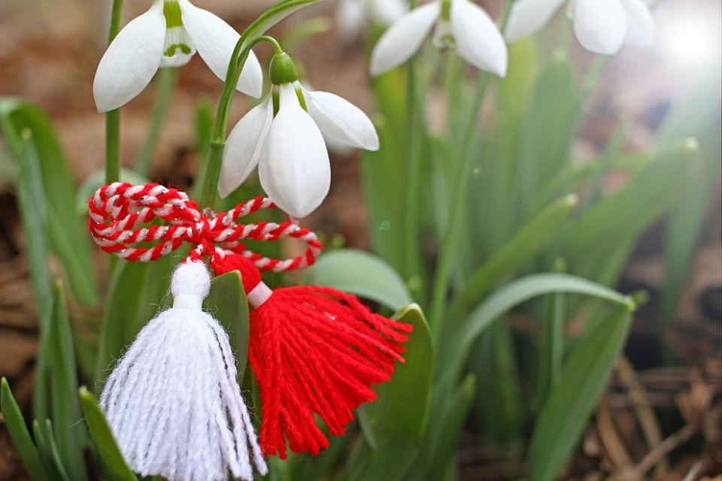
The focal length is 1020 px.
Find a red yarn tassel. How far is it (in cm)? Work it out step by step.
Pixel: (312, 358)
Edges: (249, 260), (338, 434)
Span in the image = sqrt((338 - 249)^2 + (434 - 260)^2) = 195 px
Actual span: about 3.4 cm
Depth = focal length * actual span / span in the image = 1020 * 3.4 / 195 = 17.8 cm
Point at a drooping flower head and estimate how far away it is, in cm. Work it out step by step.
Pixel: (293, 141)
Edges: (221, 195), (338, 96)
Span in the image = sqrt((338 - 221)^2 + (195 - 96)^2) = 153 px
Actual span: about 2.6 cm
Depth = focal length * actual span / span in the image = 1020 * 2.6 / 153 = 17.3 cm
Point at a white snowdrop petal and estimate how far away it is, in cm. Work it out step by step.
Pixel: (294, 159)
Edges: (288, 84), (300, 216)
Span in the image = sqrt((300 - 288)^2 + (216 - 84)^2) = 133 px
Actual span: about 2.2 cm
Depth = focal length * actual span / span in the image = 1020 * 2.2 / 133 = 16.9 cm
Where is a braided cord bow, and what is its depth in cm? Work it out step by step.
Pixel: (186, 227)
Edges: (91, 213), (321, 247)
Span in the image = sqrt((321 - 91)^2 + (247 - 213)^2) = 232 px
Actual span: about 4.0 cm
Depth = focal length * actual span / span in the image = 1020 * 4.0 / 232 = 17.6 cm
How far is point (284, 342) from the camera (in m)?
0.17
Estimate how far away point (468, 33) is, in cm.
20.4
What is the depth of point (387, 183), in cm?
28.6
